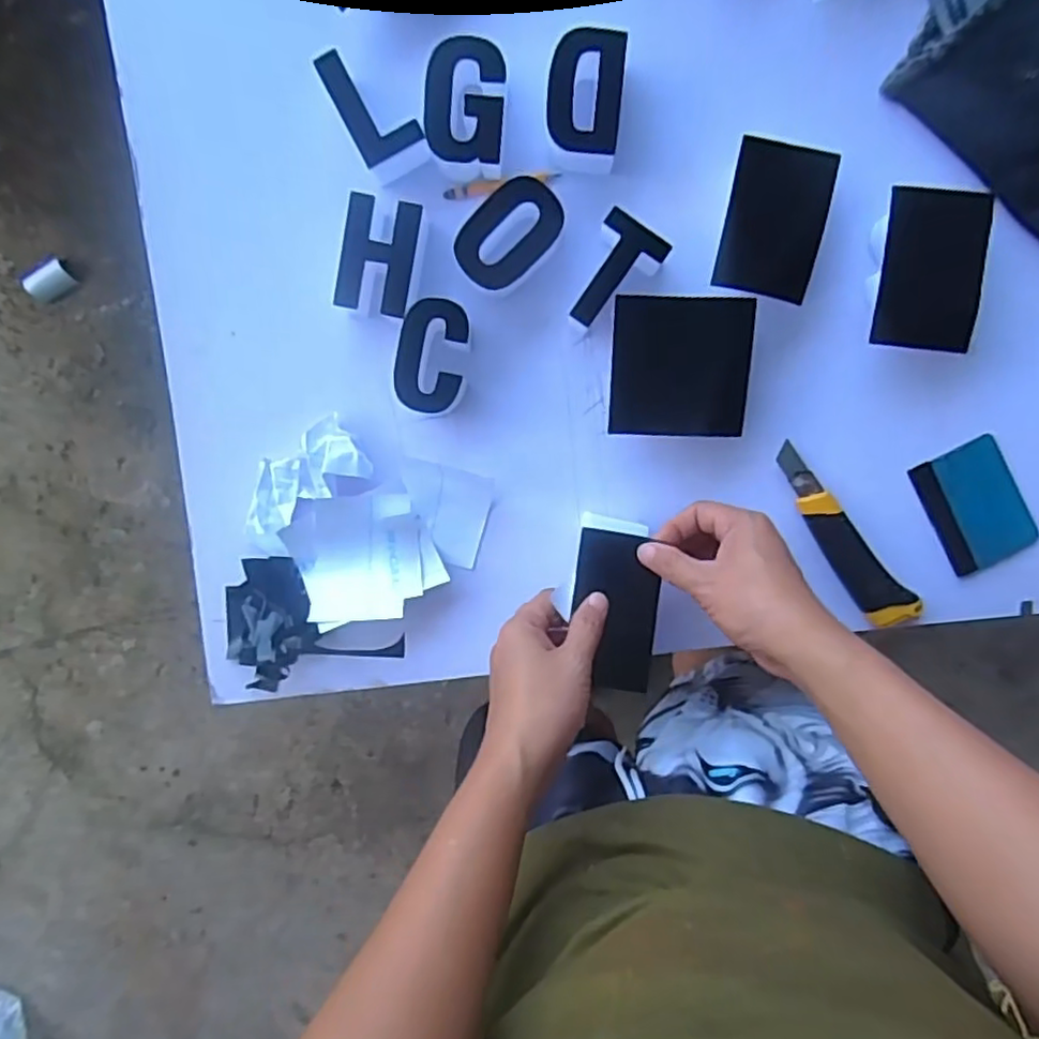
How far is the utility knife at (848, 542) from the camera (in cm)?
56.5
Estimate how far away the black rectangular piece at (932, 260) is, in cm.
51.4
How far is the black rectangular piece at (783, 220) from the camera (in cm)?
51.6
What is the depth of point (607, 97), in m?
0.499
